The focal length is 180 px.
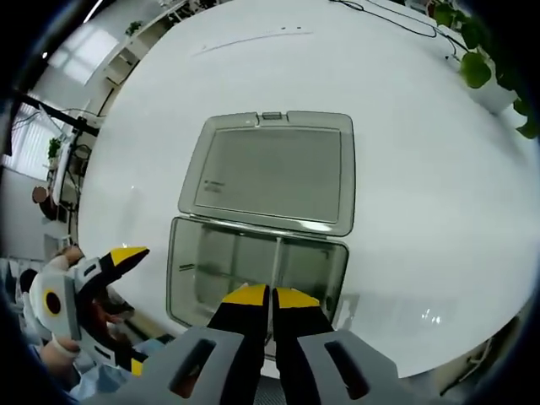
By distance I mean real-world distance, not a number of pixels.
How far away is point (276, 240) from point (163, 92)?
0.395 metres

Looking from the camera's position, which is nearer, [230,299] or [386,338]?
[230,299]

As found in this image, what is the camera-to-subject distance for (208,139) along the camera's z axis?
0.608ft

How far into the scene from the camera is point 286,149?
0.165 m

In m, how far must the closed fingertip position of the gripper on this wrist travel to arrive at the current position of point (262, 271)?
0.050

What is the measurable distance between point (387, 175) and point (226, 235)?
186 mm

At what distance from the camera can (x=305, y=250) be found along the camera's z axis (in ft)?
0.547

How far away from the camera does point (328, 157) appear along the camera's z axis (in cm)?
15.2

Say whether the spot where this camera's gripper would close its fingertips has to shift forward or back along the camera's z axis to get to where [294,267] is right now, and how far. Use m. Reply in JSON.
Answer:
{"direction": "forward", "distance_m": 0.041}

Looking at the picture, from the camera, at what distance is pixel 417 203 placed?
144mm

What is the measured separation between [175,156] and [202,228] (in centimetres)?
12.3

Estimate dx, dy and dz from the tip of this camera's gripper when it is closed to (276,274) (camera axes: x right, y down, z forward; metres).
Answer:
(0.002, 0.006, 0.044)

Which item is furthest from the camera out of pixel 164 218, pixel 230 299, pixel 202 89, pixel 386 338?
pixel 202 89

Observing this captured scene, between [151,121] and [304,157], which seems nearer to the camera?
[304,157]

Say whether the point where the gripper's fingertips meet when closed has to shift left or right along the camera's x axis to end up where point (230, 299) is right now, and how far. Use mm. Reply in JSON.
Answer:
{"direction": "left", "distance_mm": 26}

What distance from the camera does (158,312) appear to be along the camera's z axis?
0.664 ft

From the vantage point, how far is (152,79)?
0.326m

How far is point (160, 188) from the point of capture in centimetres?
22.9

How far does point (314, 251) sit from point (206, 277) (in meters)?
0.126

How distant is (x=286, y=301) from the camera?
90 mm

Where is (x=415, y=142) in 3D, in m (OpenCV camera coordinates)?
(0.174, -0.077, 0.151)

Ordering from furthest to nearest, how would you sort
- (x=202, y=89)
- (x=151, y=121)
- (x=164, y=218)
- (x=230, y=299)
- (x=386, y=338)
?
(x=151, y=121)
(x=202, y=89)
(x=164, y=218)
(x=386, y=338)
(x=230, y=299)

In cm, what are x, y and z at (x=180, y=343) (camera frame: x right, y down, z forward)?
(-3.4, 5.1, 4.5)

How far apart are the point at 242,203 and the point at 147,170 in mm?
212

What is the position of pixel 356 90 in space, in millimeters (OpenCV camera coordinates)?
(113, -152, 179)

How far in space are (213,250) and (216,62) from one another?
34.5 cm
